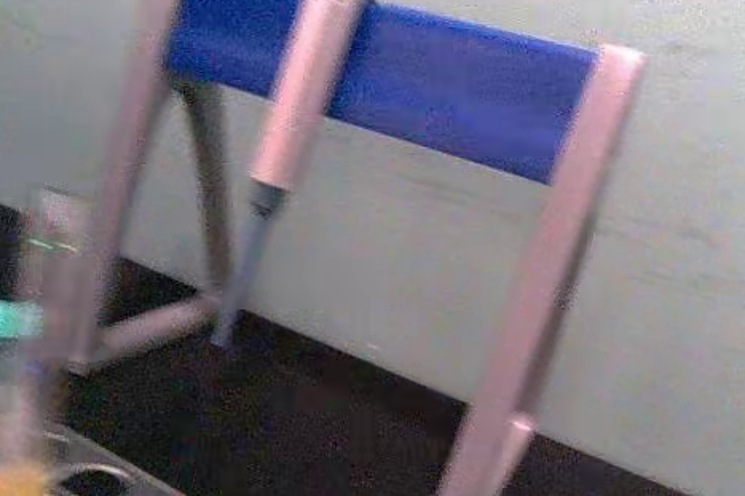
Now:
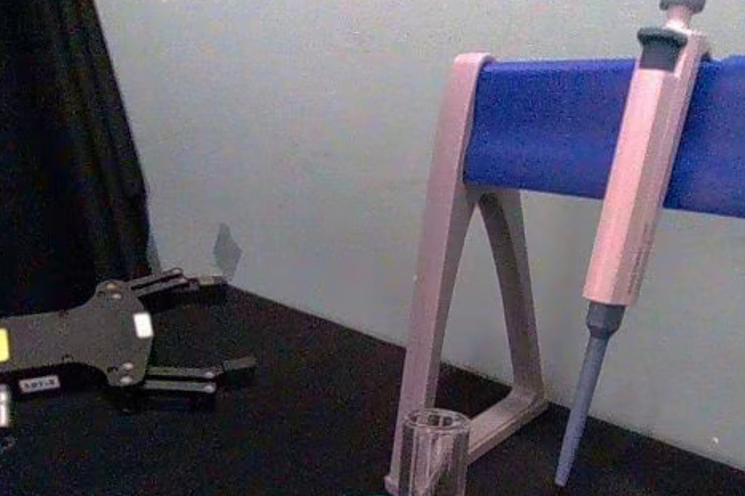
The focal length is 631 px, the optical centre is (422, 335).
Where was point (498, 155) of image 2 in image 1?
[200, 47]
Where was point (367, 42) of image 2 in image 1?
out of view
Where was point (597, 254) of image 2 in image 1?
[267, 142]
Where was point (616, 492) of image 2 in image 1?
[283, 379]
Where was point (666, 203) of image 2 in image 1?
[330, 112]
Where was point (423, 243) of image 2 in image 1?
[118, 118]
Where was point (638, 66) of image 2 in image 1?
out of view
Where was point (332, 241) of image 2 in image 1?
[29, 125]
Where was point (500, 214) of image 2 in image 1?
[199, 110]
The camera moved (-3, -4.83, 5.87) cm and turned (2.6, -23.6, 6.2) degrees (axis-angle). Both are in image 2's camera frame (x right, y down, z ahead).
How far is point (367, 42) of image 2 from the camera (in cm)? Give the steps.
Match in image 1: out of view, so can't triangulate
Depth ≈ 54.2 cm
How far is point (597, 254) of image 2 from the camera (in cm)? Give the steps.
Match in image 1: (267, 142)
Lens distortion: small
Corrected for the turn = (267, 142) rotated by (-2.6, 23.6, -6.2) degrees = (513, 180)
Shift in x = 513 - 597 = -84 px
Pixels from centre = 513 - 422 = 91 px
Depth = (focal length · move right - pixels from centre · move ahead) / shift = (631 · (-3) - 91 · 5.87) / (-84) = (-1893 - 534.17) / (-84) = -2427.17 / (-84) = 28.9 cm
